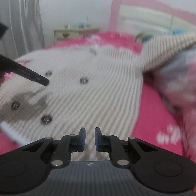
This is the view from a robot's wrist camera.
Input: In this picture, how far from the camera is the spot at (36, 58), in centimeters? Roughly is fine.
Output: 52 cm
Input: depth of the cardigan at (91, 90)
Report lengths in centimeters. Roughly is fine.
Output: 32 cm
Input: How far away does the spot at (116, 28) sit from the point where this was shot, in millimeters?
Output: 1168 mm
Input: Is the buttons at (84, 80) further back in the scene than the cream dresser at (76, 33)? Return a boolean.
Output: false
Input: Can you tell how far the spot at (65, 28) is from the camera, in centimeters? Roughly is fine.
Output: 121 cm
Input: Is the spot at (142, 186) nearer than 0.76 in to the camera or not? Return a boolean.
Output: false
